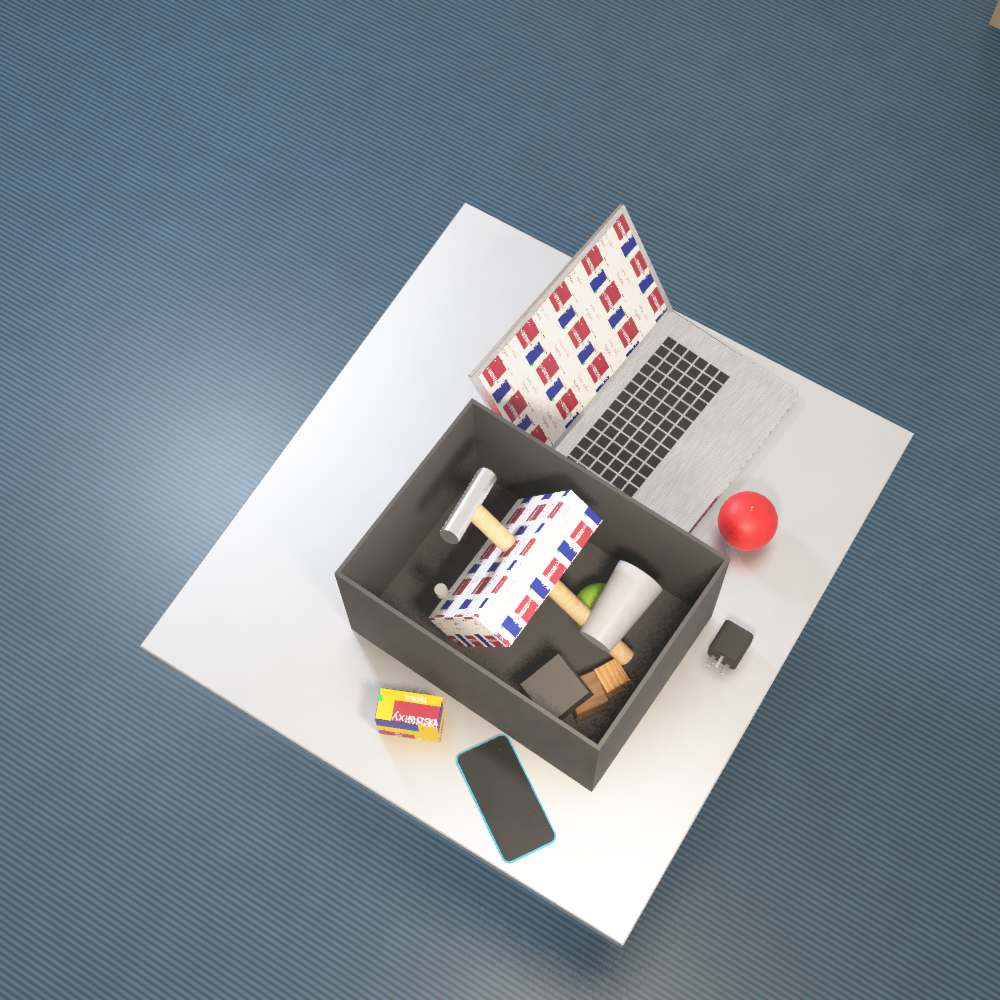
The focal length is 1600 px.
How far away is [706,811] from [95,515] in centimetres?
129.6

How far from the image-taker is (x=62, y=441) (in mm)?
3174

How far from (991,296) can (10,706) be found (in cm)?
209.8

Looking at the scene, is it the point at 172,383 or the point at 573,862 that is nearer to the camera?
the point at 573,862

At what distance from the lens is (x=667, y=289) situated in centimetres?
329.2

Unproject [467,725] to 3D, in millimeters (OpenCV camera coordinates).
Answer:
(-44, 305, 2159)

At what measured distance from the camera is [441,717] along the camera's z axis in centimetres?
211.8

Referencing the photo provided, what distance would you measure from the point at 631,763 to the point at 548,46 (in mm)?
1955

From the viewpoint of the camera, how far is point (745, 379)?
2347mm

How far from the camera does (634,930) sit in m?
2.79

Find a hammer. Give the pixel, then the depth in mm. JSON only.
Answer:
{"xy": [505, 541], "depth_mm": 2053}

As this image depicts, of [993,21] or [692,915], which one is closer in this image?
[692,915]

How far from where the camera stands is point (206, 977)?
2764 millimetres

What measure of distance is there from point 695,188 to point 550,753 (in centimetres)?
167.3

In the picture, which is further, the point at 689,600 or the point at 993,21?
the point at 993,21

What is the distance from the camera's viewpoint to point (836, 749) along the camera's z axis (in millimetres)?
2906

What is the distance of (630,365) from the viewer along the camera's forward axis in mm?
2359

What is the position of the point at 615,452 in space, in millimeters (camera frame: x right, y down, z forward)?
(166, -68, 2302)
